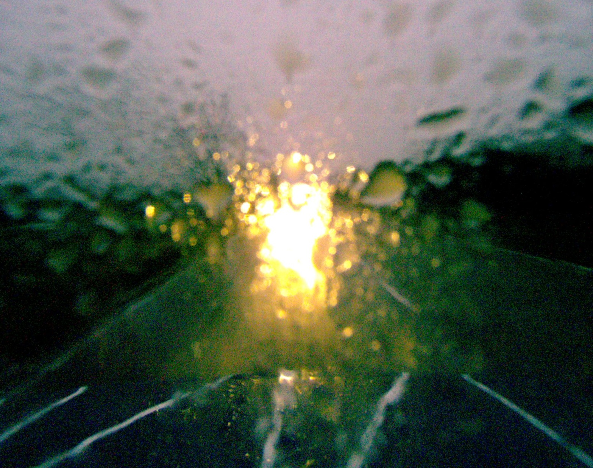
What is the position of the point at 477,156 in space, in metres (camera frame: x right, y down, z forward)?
(10.31, -4.49, 19.57)

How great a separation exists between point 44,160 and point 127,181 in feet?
10.4

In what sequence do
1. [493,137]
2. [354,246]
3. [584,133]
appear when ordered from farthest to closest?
[493,137]
[584,133]
[354,246]

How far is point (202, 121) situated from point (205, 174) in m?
3.91

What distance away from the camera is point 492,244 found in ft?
36.3

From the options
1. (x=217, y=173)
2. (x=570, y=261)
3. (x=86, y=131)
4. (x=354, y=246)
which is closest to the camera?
(x=570, y=261)

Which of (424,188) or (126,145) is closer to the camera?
(126,145)

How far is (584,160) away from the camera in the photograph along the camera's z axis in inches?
480

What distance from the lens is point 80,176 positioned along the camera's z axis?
44.3 feet

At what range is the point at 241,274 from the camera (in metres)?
7.65

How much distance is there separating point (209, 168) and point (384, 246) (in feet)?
55.6

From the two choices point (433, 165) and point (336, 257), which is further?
point (433, 165)

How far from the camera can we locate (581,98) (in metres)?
14.3

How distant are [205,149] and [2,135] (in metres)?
15.9

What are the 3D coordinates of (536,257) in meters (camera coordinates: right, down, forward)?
(5.80, 0.55, 8.60)

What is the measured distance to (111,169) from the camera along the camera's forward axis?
560 inches

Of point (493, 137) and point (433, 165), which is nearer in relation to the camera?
point (493, 137)

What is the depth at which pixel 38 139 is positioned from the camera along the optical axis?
39.1 feet

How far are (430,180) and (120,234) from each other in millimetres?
21496

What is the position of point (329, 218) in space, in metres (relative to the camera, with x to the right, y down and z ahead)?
(2.29, -1.12, 24.29)

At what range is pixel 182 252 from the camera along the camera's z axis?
11056 mm

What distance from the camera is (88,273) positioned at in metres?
7.92

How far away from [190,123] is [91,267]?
594 inches
